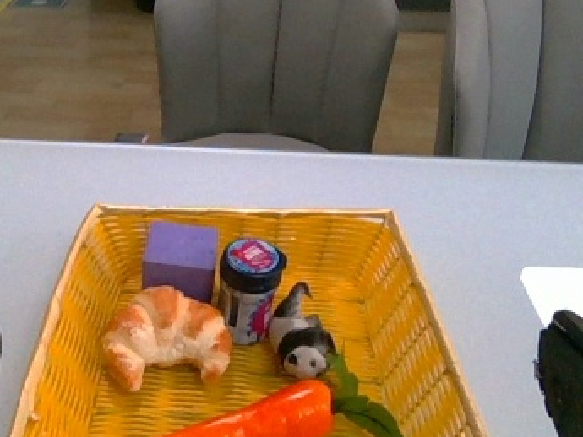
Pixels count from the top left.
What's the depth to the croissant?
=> About 0.497 meters from the camera.
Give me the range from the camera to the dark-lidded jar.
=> The camera is 0.503 meters from the dark-lidded jar.
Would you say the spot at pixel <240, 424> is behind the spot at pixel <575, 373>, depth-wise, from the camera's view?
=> Yes.
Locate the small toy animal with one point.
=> <303, 350>
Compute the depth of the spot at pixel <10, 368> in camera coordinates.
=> Maybe 0.512 meters.
